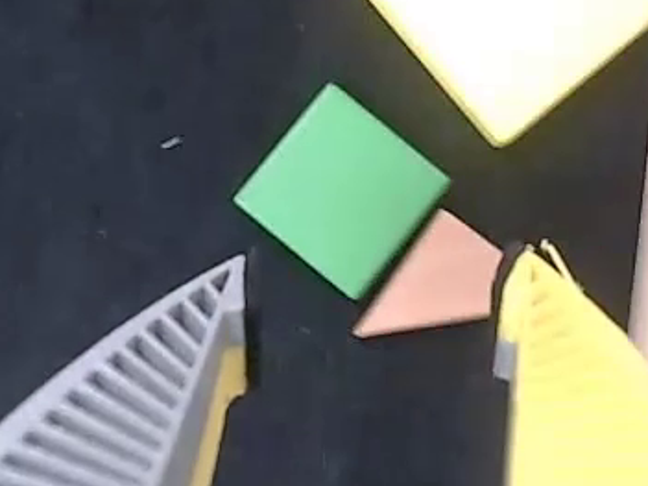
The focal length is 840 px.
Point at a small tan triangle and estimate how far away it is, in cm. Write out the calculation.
Position in the image: (438, 281)
Edges: (396, 268), (467, 321)
Apparent span = √((467 − 396)² + (321 − 268)²) = 89 px
Actual span ≈ 2.0 cm
Depth = focal length × actual span ÷ apparent span = 840 × 2.0 ÷ 89 = 18.9 cm
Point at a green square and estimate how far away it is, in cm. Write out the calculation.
Position in the image: (340, 189)
Edges: (279, 139), (405, 242)
Apparent span = √((405 − 279)² + (242 − 139)²) = 163 px
Actual span ≈ 3.6 cm
Depth = focal length × actual span ÷ apparent span = 840 × 3.6 ÷ 163 = 18.6 cm
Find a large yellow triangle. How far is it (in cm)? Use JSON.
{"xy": [512, 19], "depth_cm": 19.2}
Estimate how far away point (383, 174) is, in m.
0.19
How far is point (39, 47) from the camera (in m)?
0.20
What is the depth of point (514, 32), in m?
0.19
